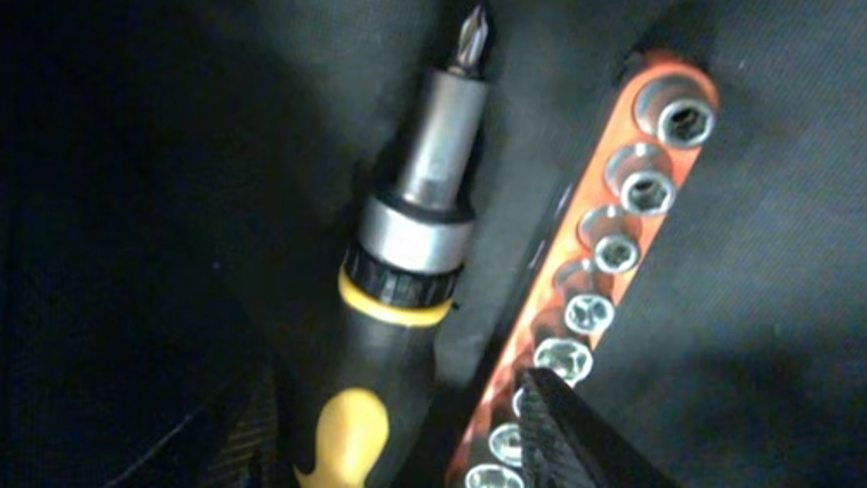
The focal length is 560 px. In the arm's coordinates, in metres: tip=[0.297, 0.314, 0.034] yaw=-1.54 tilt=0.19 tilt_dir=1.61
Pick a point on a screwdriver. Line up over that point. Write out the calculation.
Screwdriver: at (402, 243)
Spot straight below the gripper: (412, 334)
Offset right in the picture ≈ -0.003 m
Offset up in the picture ≈ 0.019 m
Picture right, in the arm's axes = (cos(yaw), sin(yaw)) = (cos(-1.54), sin(-1.54)) = (0.031, -1.000)
Picture up, in the arm's axes = (-sin(yaw), cos(yaw)) = (1.000, 0.031)
Move = offset right * picture right + offset up * picture up = -0.003 * (0.031, -1.000) + 0.019 * (1.000, 0.031) = (0.019, 0.004) m
Target = tip + move = (0.297, 0.314) + (0.019, 0.004) = (0.316, 0.318) m
Distance to move = sqrt(0.019^2 + 0.004^2) = 0.019 m
Lined up to begin with (within 0.02 m)? 0.019 < 0.02, so yes
